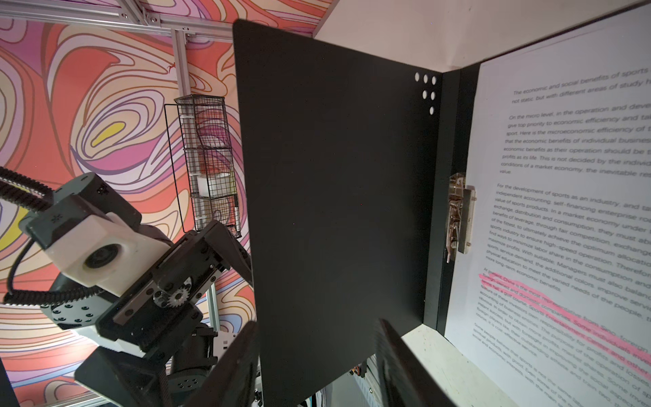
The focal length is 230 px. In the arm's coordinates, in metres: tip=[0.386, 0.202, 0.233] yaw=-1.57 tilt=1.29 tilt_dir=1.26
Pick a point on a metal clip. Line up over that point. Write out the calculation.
Metal clip: pixel (460, 217)
Where the gripper would land: (607, 261)
Error right in the image: about -0.112 m
Error up in the image: about 0.004 m
Image right, in the arm's axes = (cos(yaw), sin(yaw)) = (cos(-1.57), sin(-1.57)) = (0.001, -1.000)
Image up, in the arm's axes = (-sin(yaw), cos(yaw)) = (1.000, 0.001)
Move = error right * image right + error up * image up = -0.112 * (0.001, -1.000) + 0.004 * (1.000, 0.001) = (0.004, 0.112) m
Goal = tip + move = (0.386, 0.202) + (0.004, 0.112) = (0.390, 0.314) m
Distance to move = sqrt(0.004^2 + 0.112^2) = 0.112 m
Lined up before moving (within 0.02 m)? 0.112 >= 0.02, so no
